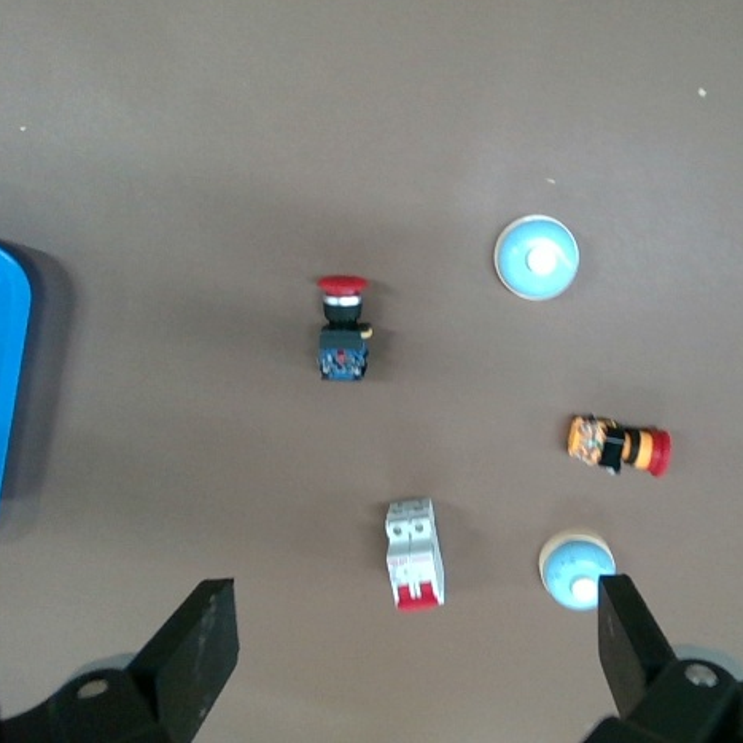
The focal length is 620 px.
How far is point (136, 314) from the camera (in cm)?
49.6
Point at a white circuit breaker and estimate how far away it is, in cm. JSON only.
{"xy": [412, 556], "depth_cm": 47.1}
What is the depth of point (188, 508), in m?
0.531
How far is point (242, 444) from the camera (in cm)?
51.8
